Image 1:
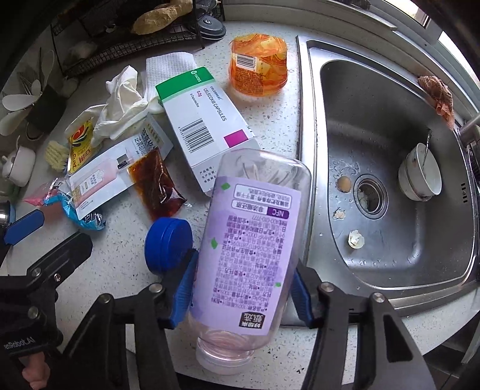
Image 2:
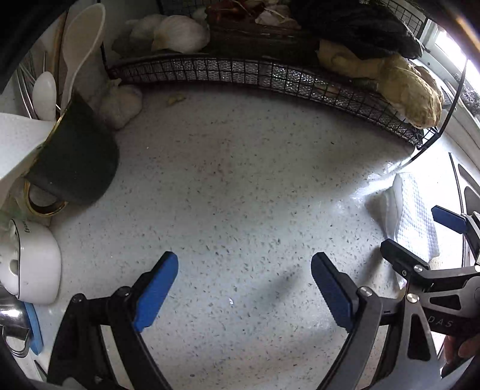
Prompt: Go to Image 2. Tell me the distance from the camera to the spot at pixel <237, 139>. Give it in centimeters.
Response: roughly 15.3 centimeters

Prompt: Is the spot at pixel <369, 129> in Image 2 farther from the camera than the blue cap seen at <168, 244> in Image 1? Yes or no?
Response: yes

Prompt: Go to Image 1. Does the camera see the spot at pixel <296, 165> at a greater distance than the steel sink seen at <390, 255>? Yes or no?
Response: no

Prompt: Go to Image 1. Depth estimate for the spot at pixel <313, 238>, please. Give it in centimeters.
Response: roughly 14.3 centimeters

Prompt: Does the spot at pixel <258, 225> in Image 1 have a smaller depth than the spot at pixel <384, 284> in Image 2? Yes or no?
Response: yes

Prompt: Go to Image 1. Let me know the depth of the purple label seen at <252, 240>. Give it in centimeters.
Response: roughly 8.1 centimeters

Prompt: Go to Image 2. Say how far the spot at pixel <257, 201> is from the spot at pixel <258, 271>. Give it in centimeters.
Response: roughly 5.1 centimeters

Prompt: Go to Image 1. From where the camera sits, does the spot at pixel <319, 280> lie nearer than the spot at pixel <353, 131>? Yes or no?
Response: yes

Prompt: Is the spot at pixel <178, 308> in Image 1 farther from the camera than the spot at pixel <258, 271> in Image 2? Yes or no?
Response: no

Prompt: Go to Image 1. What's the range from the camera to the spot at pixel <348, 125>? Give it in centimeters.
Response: roughly 34.8 centimeters

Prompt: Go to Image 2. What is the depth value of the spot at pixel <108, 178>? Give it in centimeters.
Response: roughly 14.0 centimeters

